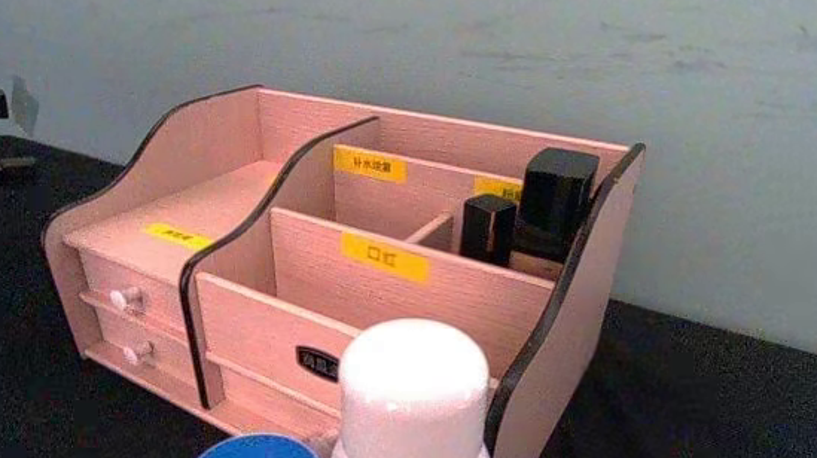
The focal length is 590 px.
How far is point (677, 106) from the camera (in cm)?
37.7
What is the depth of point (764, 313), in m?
0.41
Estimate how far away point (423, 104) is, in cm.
46.9
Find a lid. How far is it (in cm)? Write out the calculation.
Location: (415, 378)
Endpoints: (343, 402), (485, 402)
Span in the image = 485 − 343 = 142 px
Real span ≈ 3.0 cm
Depth = focal length × real span ÷ span in the image = 590 × 3.0 ÷ 142 = 12.5 cm
